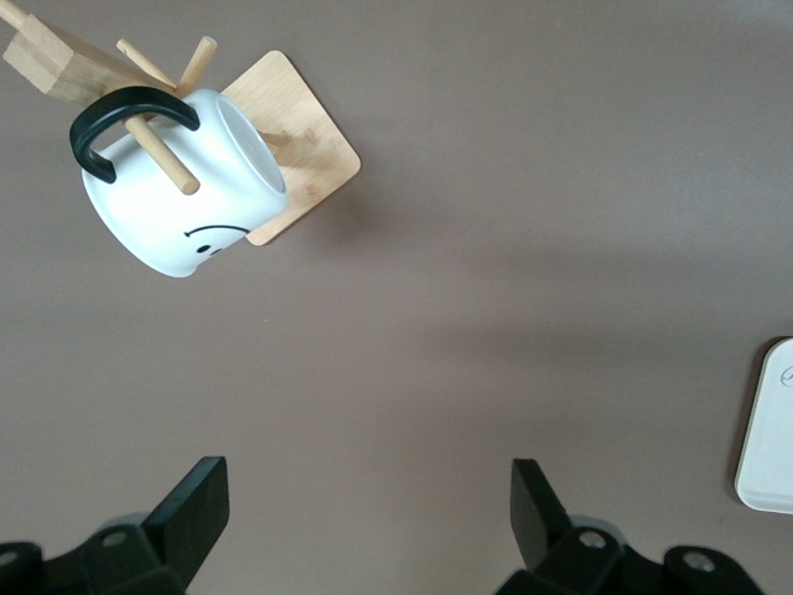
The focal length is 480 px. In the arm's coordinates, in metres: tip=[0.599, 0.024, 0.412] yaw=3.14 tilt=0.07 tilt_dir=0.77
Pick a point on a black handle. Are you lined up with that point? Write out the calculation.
Black handle: at (128, 102)
Going straight down, the gripper lands at: (410, 306)
Offset right in the picture ≈ -0.126 m
Offset up in the picture ≈ 0.154 m
Picture right, in the arm's axes = (cos(yaw), sin(yaw)) = (cos(3.14), sin(3.14)) = (-1.000, 0.002)
Picture up, in the arm's axes = (-sin(yaw), cos(yaw)) = (-0.002, -1.000)
Move = offset right × picture right + offset up × picture up = -0.126 × (-1.000, 0.002) + 0.154 × (-0.002, -1.000) = (0.126, -0.154) m
Goal = tip + move = (0.599, 0.024) + (0.126, -0.154) = (0.725, -0.130) m
Distance to move = √(0.126² + (-0.154)²) = 0.199 m
Lined up (within 0.02 m)? 0.199 ≥ 0.02, so no
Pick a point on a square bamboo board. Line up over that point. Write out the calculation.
Square bamboo board: at (315, 155)
Going straight down, the gripper lands at: (410, 306)
Offset right in the picture ≈ -0.102 m
Offset up in the picture ≈ 0.175 m
Picture right, in the arm's axes = (cos(yaw), sin(yaw)) = (cos(3.14), sin(3.14)) = (-1.000, 0.002)
Picture up, in the arm's axes = (-sin(yaw), cos(yaw)) = (-0.002, -1.000)
Move = offset right × picture right + offset up × picture up = -0.102 × (-1.000, 0.002) + 0.175 × (-0.002, -1.000) = (0.102, -0.175) m
Goal = tip + move = (0.599, 0.024) + (0.102, -0.175) = (0.701, -0.151) m
Distance to move = √(0.102² + (-0.175)²) = 0.203 m
Lined up before the move (within 0.02 m)? 0.203 ≥ 0.02, so no
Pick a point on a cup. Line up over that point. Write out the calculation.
Cup: at (175, 229)
Going straight down, the gripper lands at: (410, 306)
Offset right in the picture ≈ -0.123 m
Offset up in the picture ≈ 0.091 m
Picture right, in the arm's axes = (cos(yaw), sin(yaw)) = (cos(3.14), sin(3.14)) = (-1.000, 0.002)
Picture up, in the arm's axes = (-sin(yaw), cos(yaw)) = (-0.002, -1.000)
Move = offset right × picture right + offset up × picture up = -0.123 × (-1.000, 0.002) + 0.091 × (-0.002, -1.000) = (0.123, -0.091) m
Goal = tip + move = (0.599, 0.024) + (0.123, -0.091) = (0.722, -0.067) m
Distance to move = √(0.123² + (-0.091)²) = 0.153 m
Lined up before the move (within 0.02 m)? 0.153 ≥ 0.02, so no
